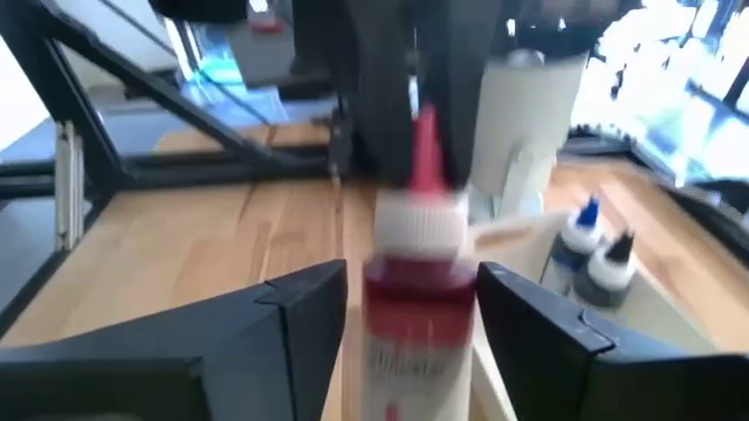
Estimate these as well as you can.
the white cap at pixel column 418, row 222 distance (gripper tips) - 17 millimeters
